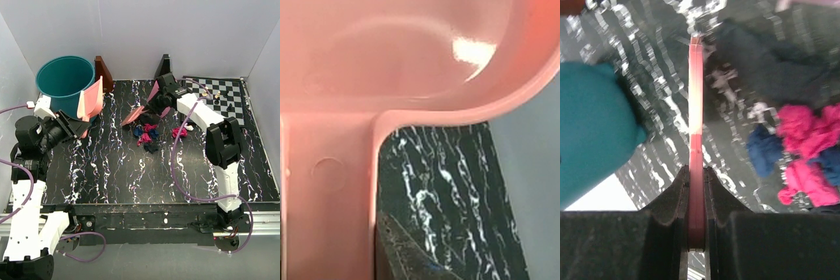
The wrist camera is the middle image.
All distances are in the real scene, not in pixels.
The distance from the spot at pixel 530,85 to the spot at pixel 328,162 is 6 cm.
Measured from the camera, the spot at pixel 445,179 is 79 cm away.
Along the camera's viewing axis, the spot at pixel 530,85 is 14 cm out.
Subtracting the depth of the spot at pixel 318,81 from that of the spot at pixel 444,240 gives 58 cm.
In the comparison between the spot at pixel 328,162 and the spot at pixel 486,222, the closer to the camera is the spot at pixel 328,162.
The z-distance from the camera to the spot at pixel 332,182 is 14 cm.
